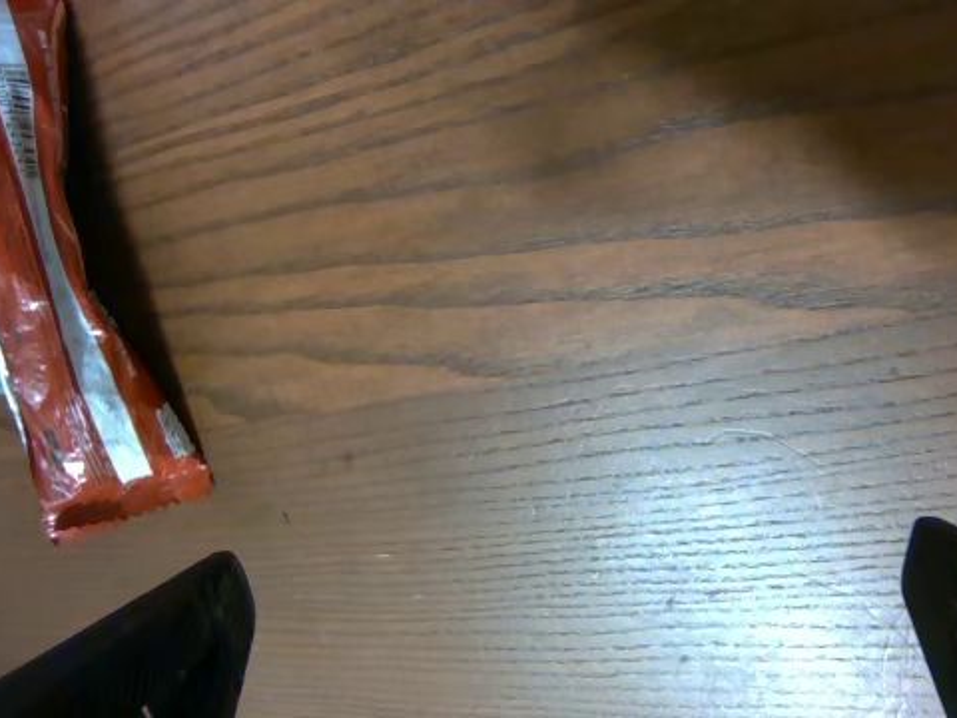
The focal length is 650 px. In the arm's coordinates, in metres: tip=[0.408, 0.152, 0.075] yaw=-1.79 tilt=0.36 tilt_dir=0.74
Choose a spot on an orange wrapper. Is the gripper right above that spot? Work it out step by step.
Orange wrapper: pixel (118, 465)
Going straight down, the gripper lands at: (654, 420)
Offset right in the image ≈ -0.167 m
Offset up in the image ≈ -0.025 m
Image right, in the arm's axes = (cos(yaw), sin(yaw)) = (cos(-1.79), sin(-1.79)) = (-0.217, -0.976)
Image up, in the arm's axes = (-sin(yaw), cos(yaw)) = (0.976, -0.217)
Move = offset right × image right + offset up × image up = -0.167 × (-0.217, -0.976) + (-0.025) × (0.976, -0.217) = (0.012, 0.168) m
Goal = tip + move = (0.408, 0.152) + (0.012, 0.168) = (0.420, 0.320) m
Distance to move = √(0.012² + 0.168²) = 0.168 m
Lined up (within 0.02 m)? 0.168 ≥ 0.02, so no
